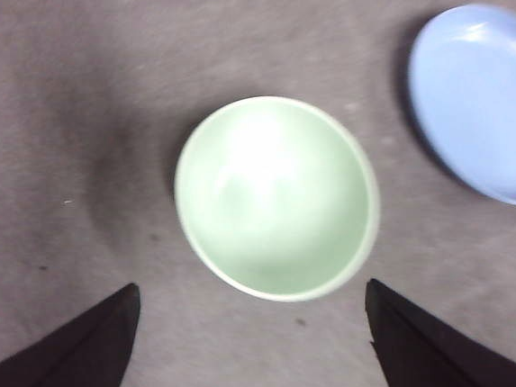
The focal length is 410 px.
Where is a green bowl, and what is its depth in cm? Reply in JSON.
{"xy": [276, 197], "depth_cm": 31.4}
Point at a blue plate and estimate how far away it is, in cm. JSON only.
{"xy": [482, 100], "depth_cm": 39.6}
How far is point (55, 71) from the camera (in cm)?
30.5
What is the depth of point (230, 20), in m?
0.353
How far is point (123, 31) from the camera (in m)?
0.326
